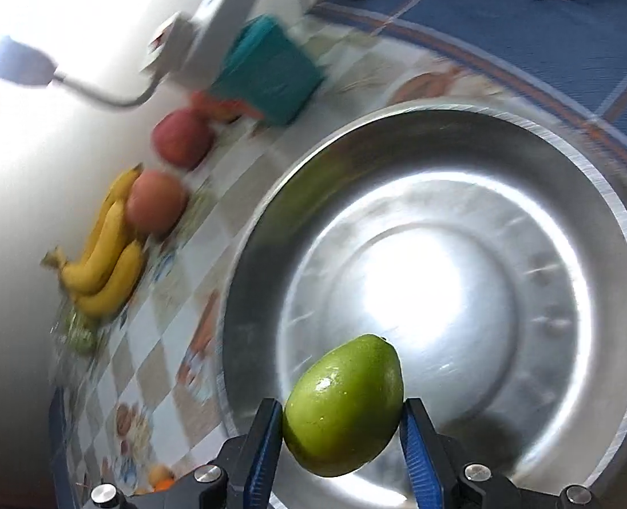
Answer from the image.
Estimate the real-world distance between the smooth green mango-shaped fruit at (344,406) and pixel (380,266).
Options: 75 mm | 106 mm
-> 106 mm
Q: distance between pixel (86,214) and pixel (331,461)?
Options: 904 mm | 531 mm
-> 531 mm
Need depth of pixel (264,40) from the camera.
Options: 250 mm | 172 mm
-> 250 mm
Tell me the distance from the viewpoint to the smooth green mango-shaped fruit at (344,406).
Options: 101 mm | 55 mm
-> 101 mm
So how far away from us is pixel (231,43) in this picture?
Options: 875 mm | 126 mm | 459 mm | 241 mm
-> 241 mm
What's the length of the vector from pixel (231,43) to pixel (320,239)?
Options: 178 mm | 101 mm
-> 178 mm
what is distance of pixel (86,214) to the camera
Options: 1768 mm | 238 mm | 464 mm | 906 mm
-> 464 mm
Taking pixel (380,266) as the reference, how far behind it is pixel (90,426) in depth?
Options: 121 mm | 216 mm
-> 216 mm
